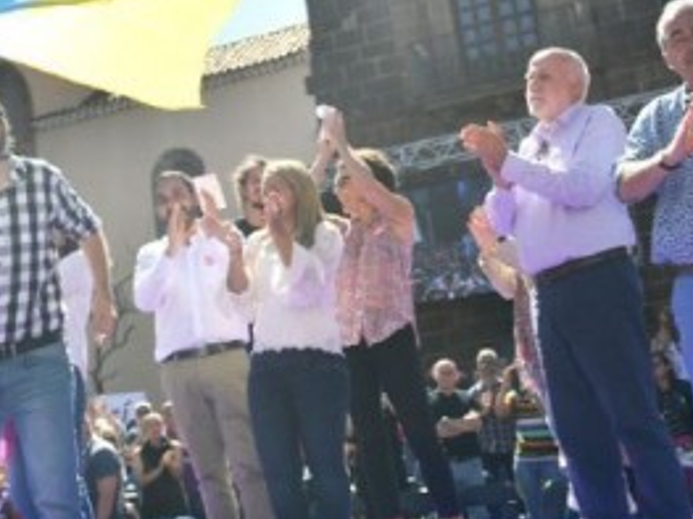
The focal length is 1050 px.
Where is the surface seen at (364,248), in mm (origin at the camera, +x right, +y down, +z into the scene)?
(72, -48, 4561)

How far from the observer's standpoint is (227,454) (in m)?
4.76

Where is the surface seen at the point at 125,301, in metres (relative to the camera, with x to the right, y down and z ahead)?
(-4.85, 0.93, 22.74)

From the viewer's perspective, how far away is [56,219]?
12.3ft

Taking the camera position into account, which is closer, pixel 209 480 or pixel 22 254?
pixel 22 254

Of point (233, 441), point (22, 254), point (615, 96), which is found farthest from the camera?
point (615, 96)

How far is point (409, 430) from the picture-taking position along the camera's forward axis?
440 centimetres

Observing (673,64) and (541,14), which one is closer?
(673,64)

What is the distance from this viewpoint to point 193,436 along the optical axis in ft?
15.7

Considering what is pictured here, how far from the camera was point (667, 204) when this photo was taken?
3726mm

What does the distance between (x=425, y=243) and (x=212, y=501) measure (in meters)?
13.4

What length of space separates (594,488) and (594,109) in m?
1.35

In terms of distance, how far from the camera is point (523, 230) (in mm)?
3904

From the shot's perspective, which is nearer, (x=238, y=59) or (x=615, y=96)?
(x=615, y=96)

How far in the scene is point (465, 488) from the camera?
29.6 ft

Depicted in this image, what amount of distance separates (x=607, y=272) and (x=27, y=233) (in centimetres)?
202

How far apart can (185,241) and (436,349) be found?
13.0 metres

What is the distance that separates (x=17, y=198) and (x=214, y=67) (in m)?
19.9

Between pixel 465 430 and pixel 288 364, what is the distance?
521cm

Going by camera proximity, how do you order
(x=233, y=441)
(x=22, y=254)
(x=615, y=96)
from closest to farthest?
1. (x=22, y=254)
2. (x=233, y=441)
3. (x=615, y=96)

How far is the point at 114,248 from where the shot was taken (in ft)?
76.2

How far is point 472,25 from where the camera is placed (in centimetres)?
1829

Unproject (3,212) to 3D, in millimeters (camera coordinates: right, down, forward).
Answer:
(-1210, -165, 3611)
